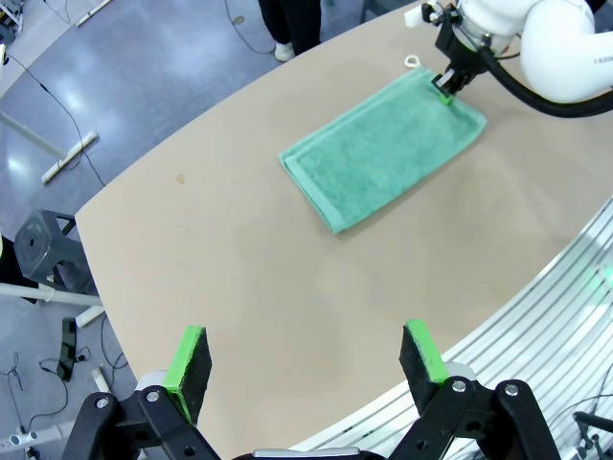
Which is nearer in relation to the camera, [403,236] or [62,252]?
[403,236]

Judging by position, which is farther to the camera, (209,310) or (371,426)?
(371,426)

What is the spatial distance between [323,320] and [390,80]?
453 mm

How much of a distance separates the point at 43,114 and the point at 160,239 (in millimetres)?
2330

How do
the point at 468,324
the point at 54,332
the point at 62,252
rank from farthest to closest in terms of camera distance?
the point at 54,332
the point at 62,252
the point at 468,324

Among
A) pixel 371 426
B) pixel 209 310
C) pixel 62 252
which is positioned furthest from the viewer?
pixel 62 252

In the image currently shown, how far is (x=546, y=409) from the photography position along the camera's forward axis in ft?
1.768

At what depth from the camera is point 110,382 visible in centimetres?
142.1

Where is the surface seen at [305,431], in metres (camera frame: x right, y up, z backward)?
(-0.001, -0.302, -0.479)

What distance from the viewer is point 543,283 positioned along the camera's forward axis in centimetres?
60.3

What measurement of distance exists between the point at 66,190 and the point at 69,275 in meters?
0.536

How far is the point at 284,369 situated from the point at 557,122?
692 millimetres

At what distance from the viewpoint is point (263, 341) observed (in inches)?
20.59

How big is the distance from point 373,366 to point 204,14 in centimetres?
232.1

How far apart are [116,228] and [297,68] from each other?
0.476 meters

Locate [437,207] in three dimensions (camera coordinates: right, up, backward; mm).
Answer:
(214, 46, -536)

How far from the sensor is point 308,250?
1.799ft

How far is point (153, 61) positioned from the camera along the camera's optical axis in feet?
6.117

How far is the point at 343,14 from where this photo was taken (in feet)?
5.792

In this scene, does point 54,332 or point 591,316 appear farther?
point 54,332

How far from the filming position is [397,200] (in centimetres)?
54.8

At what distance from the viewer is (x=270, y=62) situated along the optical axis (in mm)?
1716

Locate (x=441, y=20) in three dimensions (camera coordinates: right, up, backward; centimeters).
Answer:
(20.0, 31.8, -41.7)
